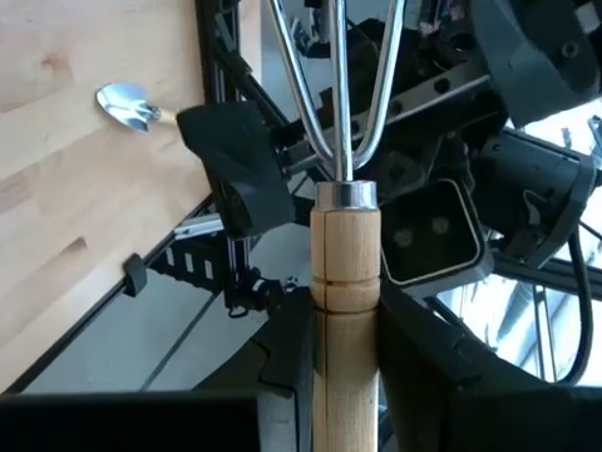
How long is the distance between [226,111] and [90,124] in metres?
0.29

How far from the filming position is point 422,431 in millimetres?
69

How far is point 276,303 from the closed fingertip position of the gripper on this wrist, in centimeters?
68.0

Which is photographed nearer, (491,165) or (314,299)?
(314,299)

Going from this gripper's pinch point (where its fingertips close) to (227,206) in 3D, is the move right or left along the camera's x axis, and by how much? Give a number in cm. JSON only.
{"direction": "left", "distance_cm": 4.7}

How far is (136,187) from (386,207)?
0.37 m

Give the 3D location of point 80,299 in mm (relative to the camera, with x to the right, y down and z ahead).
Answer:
(-241, 80, 440)

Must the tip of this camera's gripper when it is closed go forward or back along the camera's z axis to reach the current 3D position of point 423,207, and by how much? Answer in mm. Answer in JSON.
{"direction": "forward", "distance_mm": 85}

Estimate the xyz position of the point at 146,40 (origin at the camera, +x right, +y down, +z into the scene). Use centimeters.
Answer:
(-16.7, -19.9, 43.6)

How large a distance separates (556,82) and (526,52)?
16mm

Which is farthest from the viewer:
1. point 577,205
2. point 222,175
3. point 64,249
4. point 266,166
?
point 64,249

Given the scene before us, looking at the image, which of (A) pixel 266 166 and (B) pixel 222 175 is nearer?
(B) pixel 222 175

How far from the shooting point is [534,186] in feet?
0.73

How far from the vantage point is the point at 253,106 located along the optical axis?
0.19 meters

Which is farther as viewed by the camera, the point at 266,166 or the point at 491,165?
the point at 491,165

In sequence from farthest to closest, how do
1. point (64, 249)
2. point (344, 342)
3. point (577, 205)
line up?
point (64, 249)
point (577, 205)
point (344, 342)

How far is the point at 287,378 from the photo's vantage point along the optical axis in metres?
0.06

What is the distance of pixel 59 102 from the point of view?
356 millimetres

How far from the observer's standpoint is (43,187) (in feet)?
1.18

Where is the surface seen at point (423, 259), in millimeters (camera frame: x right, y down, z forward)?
(58, 16, 191)

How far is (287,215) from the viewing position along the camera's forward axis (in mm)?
195

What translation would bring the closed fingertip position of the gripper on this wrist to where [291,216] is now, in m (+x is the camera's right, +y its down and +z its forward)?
(-0.015, -0.025, 0.087)

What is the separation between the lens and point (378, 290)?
9.8 centimetres

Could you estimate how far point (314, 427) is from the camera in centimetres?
9.9

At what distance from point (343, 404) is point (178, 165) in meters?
0.51

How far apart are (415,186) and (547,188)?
9.3 centimetres

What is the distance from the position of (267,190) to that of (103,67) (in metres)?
0.31
